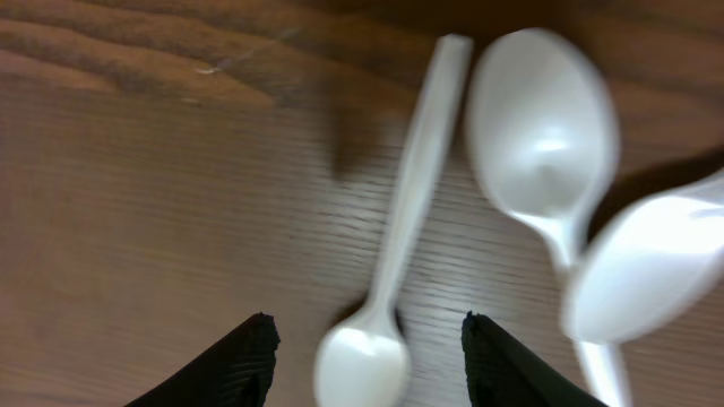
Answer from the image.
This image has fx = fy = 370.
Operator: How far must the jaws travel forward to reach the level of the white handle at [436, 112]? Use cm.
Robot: 4.7 cm
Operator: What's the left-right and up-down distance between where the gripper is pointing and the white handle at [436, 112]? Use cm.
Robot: right 2.3 cm and up 4.7 cm
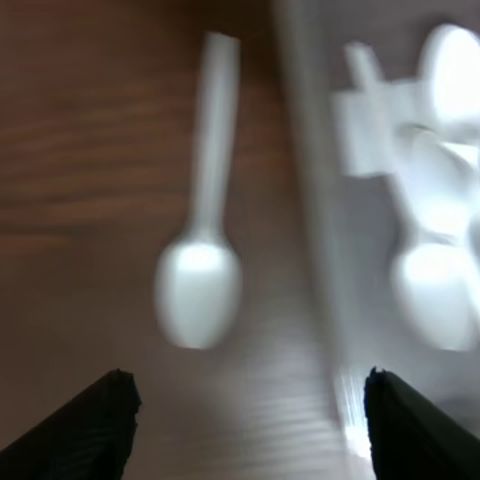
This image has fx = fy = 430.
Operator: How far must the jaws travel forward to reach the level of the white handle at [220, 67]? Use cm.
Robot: 17.3 cm
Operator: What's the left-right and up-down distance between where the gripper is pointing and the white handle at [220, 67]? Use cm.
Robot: left 1.3 cm and up 5.4 cm
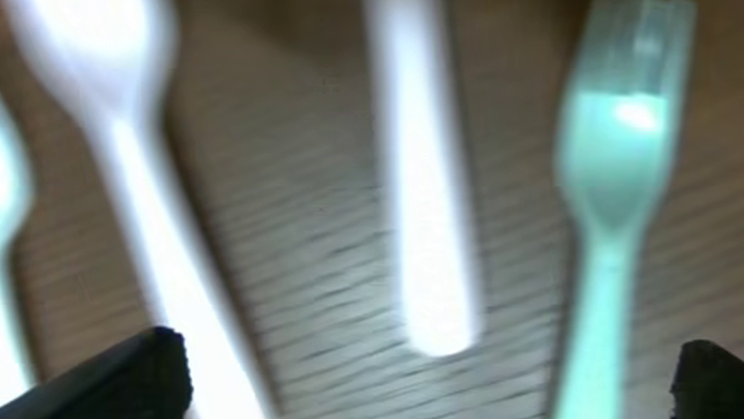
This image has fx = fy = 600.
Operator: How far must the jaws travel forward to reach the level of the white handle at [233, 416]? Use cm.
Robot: 6.0 cm
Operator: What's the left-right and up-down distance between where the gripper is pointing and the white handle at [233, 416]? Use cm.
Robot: left 5.9 cm and down 7.4 cm
